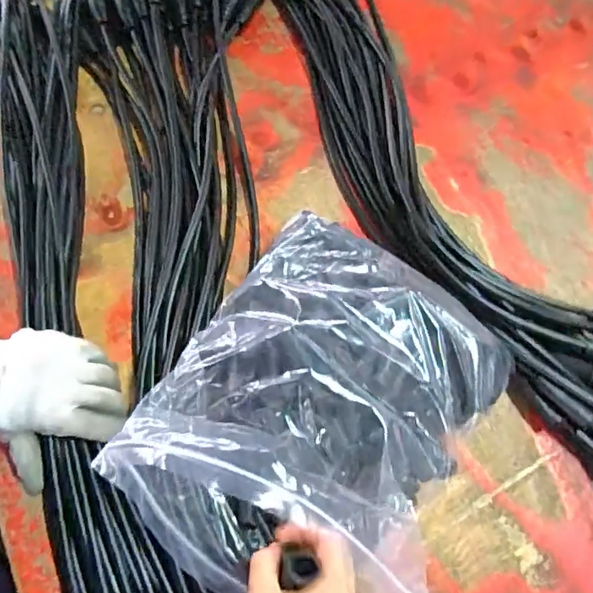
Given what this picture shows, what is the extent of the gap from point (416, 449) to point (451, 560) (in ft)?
0.441

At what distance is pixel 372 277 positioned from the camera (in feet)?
1.550

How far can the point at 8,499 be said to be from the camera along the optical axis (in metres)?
0.494

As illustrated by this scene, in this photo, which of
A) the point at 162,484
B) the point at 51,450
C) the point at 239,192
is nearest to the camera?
the point at 162,484

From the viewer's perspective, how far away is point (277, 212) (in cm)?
59.7

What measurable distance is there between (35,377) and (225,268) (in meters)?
0.213

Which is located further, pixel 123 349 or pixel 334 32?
pixel 334 32

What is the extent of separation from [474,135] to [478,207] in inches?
4.19

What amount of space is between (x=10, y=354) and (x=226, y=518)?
0.242 metres

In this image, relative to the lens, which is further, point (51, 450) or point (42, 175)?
point (42, 175)

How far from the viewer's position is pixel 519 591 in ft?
1.537

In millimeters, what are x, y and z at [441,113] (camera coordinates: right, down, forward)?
(190, -240, 657)

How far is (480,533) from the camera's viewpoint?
48.3cm

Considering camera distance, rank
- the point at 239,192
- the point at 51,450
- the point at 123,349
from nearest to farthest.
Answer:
the point at 51,450 < the point at 123,349 < the point at 239,192

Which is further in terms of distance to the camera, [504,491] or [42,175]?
[42,175]

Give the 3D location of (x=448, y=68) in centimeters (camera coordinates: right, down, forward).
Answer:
(20.5, -30.8, 67.7)

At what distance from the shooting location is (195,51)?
2.197 ft

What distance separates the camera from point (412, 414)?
41.9 cm

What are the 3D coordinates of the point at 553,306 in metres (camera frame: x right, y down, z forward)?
(0.267, 0.010, 0.527)

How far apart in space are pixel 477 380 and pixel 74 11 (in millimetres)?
675

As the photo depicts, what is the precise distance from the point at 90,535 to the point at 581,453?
0.465 meters

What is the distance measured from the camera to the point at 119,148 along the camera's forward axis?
63.6 centimetres

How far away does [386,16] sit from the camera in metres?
0.693
